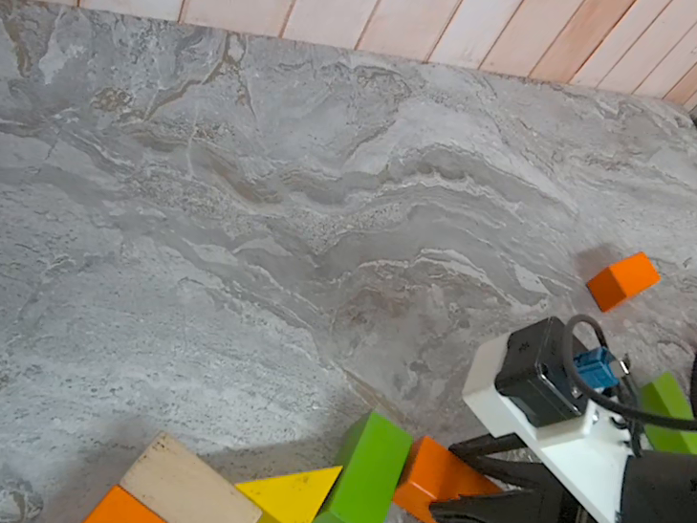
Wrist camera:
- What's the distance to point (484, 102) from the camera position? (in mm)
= 586
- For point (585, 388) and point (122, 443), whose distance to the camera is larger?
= point (122, 443)
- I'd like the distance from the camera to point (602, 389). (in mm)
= 257
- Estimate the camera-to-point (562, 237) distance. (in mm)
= 541
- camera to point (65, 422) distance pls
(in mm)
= 318
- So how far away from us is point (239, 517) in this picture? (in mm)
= 297
